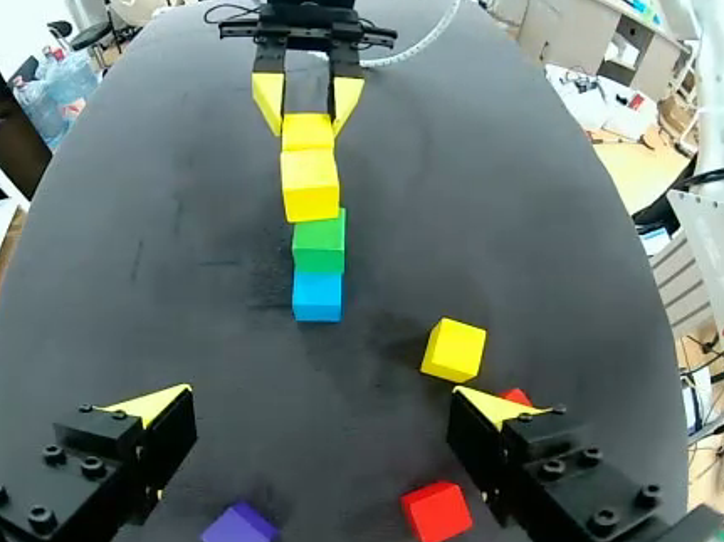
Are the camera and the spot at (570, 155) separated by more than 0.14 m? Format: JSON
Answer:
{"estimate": true}
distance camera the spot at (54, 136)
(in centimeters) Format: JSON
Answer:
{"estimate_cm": 129.3}
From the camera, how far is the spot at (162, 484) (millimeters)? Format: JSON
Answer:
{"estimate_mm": 72}
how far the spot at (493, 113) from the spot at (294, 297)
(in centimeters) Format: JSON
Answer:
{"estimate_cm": 32.1}
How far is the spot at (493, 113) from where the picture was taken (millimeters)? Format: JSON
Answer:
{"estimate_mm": 368}
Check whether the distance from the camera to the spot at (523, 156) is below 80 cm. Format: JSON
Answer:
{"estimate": true}
